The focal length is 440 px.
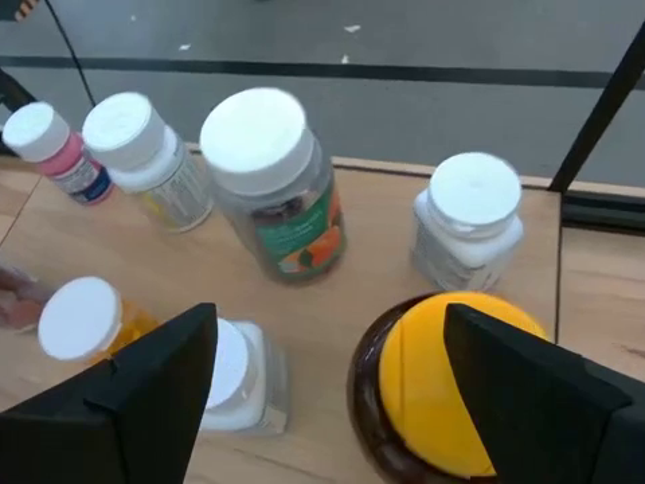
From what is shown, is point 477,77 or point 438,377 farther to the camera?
point 477,77

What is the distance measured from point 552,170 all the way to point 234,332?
1325mm

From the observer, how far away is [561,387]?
0.228 feet

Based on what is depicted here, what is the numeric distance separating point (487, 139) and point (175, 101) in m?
1.172

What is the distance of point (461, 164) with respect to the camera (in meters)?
0.205

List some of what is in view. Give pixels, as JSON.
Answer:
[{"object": "yellow cap", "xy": [446, 370]}]

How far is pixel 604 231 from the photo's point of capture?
1.034 feet

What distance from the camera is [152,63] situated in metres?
1.857

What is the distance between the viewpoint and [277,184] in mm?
196

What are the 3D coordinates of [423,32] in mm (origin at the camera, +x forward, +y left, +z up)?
(1630, -370, 768)

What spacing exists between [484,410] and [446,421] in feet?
0.072

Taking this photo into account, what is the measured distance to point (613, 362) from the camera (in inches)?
10.93

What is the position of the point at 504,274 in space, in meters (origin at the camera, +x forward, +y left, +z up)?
(0.267, -0.108, -0.020)

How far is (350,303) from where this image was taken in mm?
273

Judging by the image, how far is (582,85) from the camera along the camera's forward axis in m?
1.407

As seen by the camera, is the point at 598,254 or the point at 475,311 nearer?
the point at 475,311

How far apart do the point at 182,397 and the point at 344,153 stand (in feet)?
4.581

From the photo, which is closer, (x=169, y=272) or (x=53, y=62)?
(x=169, y=272)
